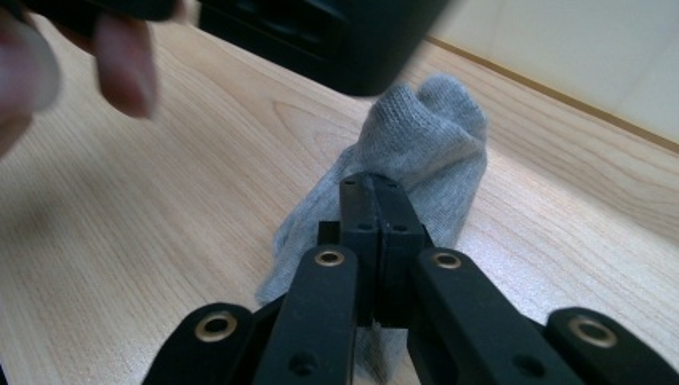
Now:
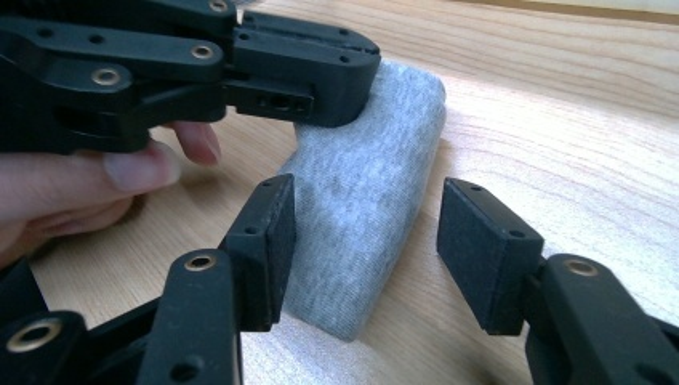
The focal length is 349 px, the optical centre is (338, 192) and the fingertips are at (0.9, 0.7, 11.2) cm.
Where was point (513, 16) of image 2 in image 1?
[506, 85]
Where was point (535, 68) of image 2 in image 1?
[519, 138]
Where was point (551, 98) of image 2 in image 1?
[529, 169]
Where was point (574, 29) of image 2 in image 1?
[555, 113]
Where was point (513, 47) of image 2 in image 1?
[503, 114]
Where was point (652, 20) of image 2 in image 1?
[615, 123]
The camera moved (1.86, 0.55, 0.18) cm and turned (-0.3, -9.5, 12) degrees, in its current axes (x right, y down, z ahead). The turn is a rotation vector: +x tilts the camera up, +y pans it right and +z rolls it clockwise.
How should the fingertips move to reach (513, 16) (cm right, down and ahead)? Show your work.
In image 1: (506, 85)
Lens distortion: small
With the camera's turn undone = (506, 85) rotated by (0.3, 9.5, -12) degrees = (554, 30)
Disparity in x = 554 - 513 = 41 px
Pixels from centre = 554 - 338 = 216 px
Depth = (focal length * move right - pixels from centre * move ahead) / disparity = (349 * 1.86 - 216 * 0.18) / 41 = (649.14 - 38.88) / 41 = 610.26 / 41 = 14.9 cm
Right of the camera = (x - centre x) * depth / focal length = (513 - 338) * 14.9 / 349 = 7.5 cm
Down from the camera = (y - centre y) * depth / focal length = (16 - 192) * 14.9 / 349 = -7.5 cm
Offset = (right, down, depth) - fingertips = (7.5, -7.5, 14.9) - (0.9, 0.7, 11.2) = (6.6, -8.2, 3.7) cm
Between the fingers? no
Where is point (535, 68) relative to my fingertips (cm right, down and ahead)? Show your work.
In image 1: (519, 138)
Lens distortion: small
With the camera's turn undone = (519, 138) rotated by (0.3, 9.5, -12) degrees = (582, 83)
Disparity in x = 582 - 535 = 47 px
Pixels from centre = 582 - 338 = 244 px
Depth = (focal length * move right - pixels from centre * move ahead) / disparity = (349 * 1.86 - 244 * 0.18) / 47 = (649.14 - 43.92) / 47 = 605.22 / 47 = 12.9 cm
Right of the camera = (x - centre x) * depth / focal length = (535 - 338) * 12.9 / 349 = 7.3 cm
Down from the camera = (y - centre y) * depth / focal length = (68 - 192) * 12.9 / 349 = -4.6 cm
Offset = (right, down, depth) - fingertips = (7.3, -4.6, 12.9) - (0.9, 0.7, 11.2) = (6.4, -5.3, 1.7) cm
Between the fingers? no
